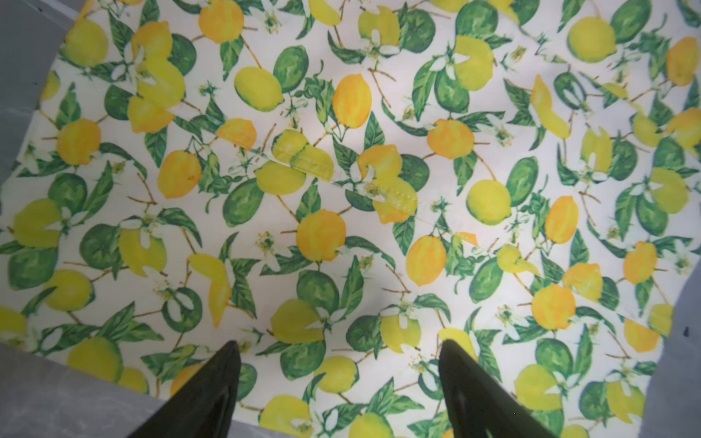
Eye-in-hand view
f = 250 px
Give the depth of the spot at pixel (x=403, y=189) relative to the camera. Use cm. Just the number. 12.7
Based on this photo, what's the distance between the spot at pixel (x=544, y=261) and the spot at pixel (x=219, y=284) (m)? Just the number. 0.170
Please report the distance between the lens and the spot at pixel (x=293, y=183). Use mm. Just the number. 124
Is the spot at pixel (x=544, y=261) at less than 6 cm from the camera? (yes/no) no
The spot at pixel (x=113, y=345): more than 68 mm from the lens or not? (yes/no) yes
